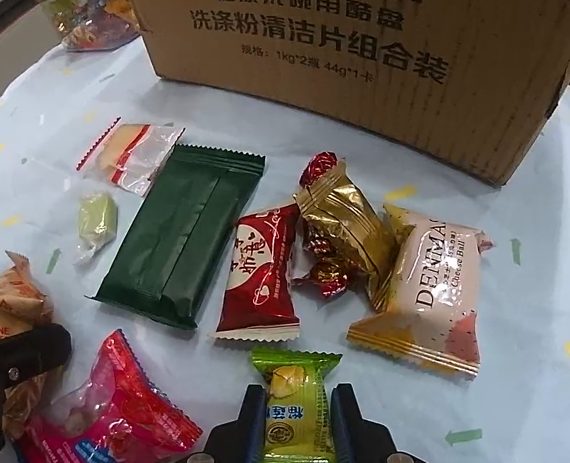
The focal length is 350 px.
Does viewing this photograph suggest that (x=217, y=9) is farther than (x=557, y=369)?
Yes

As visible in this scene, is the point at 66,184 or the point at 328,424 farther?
the point at 66,184

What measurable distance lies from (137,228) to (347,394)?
114 millimetres

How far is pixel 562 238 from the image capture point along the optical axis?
0.465ft

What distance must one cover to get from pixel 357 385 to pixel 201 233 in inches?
3.46

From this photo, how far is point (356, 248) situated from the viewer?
0.125 metres

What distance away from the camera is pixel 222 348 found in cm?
12.9

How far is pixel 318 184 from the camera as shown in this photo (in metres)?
0.128

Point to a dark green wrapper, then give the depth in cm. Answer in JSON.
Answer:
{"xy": [184, 237], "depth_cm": 14.7}

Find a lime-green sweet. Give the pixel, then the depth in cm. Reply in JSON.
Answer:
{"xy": [297, 410], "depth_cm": 9.8}

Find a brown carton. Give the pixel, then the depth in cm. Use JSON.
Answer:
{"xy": [368, 19], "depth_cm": 12.5}

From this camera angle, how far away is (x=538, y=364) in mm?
112

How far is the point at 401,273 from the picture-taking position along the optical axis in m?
0.114

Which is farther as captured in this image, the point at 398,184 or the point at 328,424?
the point at 398,184

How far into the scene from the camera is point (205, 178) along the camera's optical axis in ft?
0.541

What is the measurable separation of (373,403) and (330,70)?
0.484 ft

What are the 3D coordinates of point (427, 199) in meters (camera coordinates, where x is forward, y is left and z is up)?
(0.157, -0.066, 0.017)

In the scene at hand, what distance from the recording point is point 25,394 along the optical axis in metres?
0.103

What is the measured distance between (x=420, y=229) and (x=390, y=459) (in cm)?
7.8

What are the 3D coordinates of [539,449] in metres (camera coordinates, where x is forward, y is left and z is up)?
(0.093, -0.102, -0.081)
